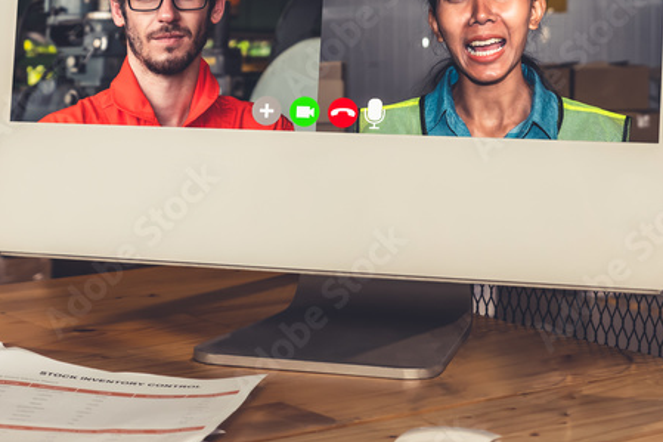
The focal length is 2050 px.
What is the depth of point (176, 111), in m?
1.496
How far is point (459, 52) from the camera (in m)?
1.439
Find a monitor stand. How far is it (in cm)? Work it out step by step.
Position in the image: (353, 330)
Edge pixels: (194, 351), (471, 315)
Span in pixels = √((471 - 194)² + (351 - 315)²) = 279 px
True span ≈ 20.9 cm
Distance from the camera = focal length × true span / span in pixels = 2050 × 20.9 / 279 = 153.6 cm
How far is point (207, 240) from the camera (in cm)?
147.9
